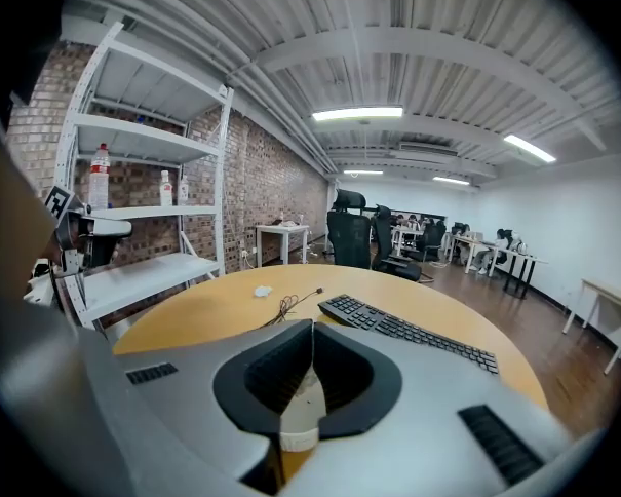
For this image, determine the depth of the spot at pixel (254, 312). About 38.4cm
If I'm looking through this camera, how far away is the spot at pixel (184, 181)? About 84.2cm
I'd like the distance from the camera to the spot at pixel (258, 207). About 231.3cm
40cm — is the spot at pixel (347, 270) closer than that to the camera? No
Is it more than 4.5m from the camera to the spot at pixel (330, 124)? No
